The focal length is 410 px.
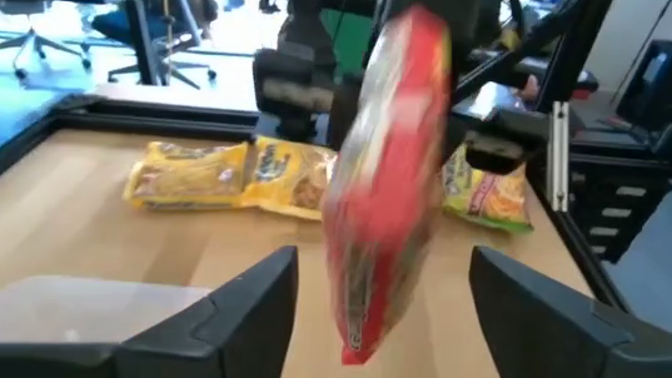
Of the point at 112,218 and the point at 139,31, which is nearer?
the point at 112,218

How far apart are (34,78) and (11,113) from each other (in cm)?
51.8

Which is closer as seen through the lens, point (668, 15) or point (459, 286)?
point (459, 286)

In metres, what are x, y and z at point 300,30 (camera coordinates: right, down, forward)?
(-0.046, -0.208, 0.534)

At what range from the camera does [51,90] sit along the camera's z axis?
100.05 inches

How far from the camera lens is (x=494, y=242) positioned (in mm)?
482

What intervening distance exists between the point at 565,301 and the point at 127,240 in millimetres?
455

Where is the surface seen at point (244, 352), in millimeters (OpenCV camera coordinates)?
(-15, 27, 67)

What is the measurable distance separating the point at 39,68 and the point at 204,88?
119.6 centimetres

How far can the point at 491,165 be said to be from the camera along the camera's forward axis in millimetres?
289

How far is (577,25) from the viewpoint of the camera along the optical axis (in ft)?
1.672

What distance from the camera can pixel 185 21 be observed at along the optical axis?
2.317 m

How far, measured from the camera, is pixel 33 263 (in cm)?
40.5

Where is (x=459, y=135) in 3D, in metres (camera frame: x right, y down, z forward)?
(0.083, -0.036, 0.270)

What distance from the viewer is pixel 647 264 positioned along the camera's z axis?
66.90 inches

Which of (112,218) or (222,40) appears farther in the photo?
(222,40)

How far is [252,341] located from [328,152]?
1.648 feet

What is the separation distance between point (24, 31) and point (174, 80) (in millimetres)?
1341

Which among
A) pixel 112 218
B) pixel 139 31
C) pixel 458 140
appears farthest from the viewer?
pixel 139 31

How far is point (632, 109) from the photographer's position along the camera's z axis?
9.745 ft

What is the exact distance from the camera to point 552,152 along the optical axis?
558 millimetres

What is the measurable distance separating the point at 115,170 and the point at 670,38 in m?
3.746

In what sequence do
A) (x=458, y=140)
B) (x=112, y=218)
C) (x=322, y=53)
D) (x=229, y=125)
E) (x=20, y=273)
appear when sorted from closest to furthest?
(x=458, y=140), (x=20, y=273), (x=112, y=218), (x=322, y=53), (x=229, y=125)
